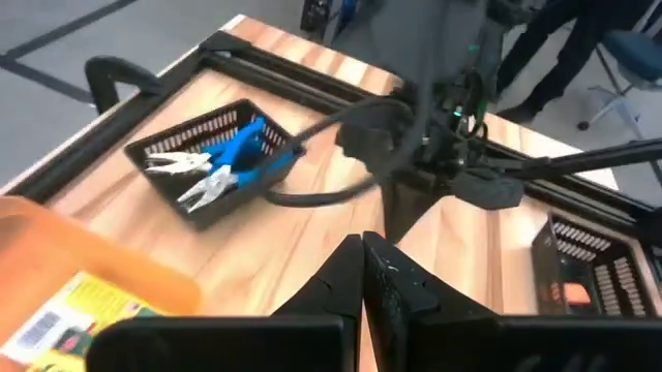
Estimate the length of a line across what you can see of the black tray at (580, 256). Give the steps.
True size ≈ 12.8 cm
Edges: (532, 264), (636, 266)
Apparent size = √((636 - 532)² + (266 - 264)²) = 104 px
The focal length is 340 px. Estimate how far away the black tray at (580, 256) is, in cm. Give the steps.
Distance from the camera = focal length · true size / apparent size = 340 · 12.8 / 104 = 41.8 cm
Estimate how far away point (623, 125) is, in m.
2.41
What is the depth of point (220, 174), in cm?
34.3
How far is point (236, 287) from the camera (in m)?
0.32
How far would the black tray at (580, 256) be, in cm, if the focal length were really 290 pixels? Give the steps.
Distance from the camera = focal length · true size / apparent size = 290 · 12.8 / 104 = 35.7 cm
